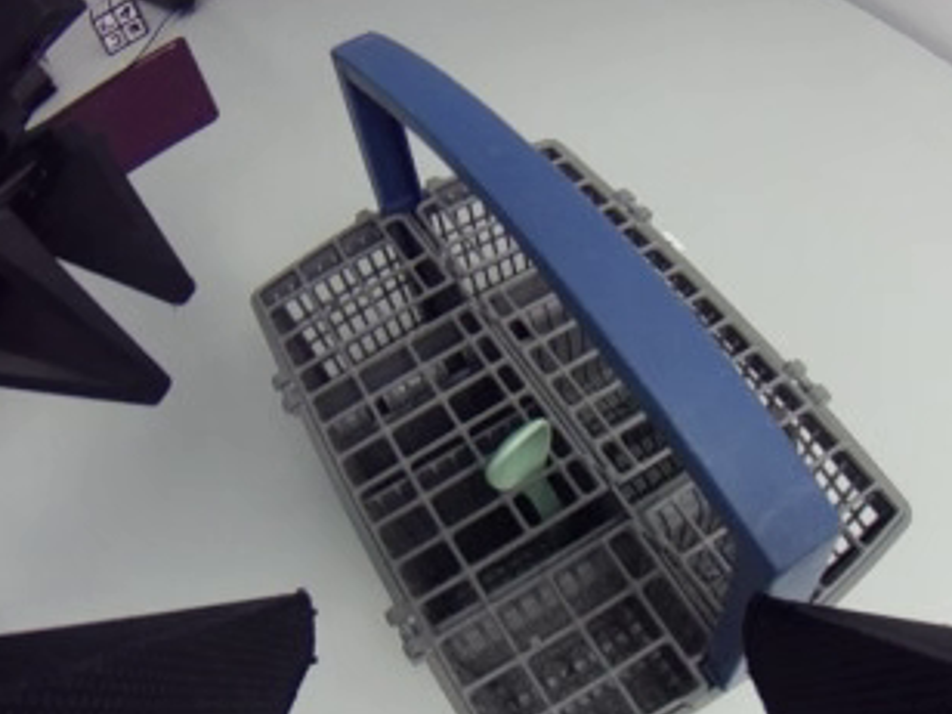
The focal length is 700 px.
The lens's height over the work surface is 0.317 meters.
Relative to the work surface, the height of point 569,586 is 0.118 meters.
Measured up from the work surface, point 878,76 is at 0.000 meters.
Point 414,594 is 0.118 meters above the work surface.
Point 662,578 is 0.121 meters above the work surface.
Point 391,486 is 0.114 meters above the work surface.
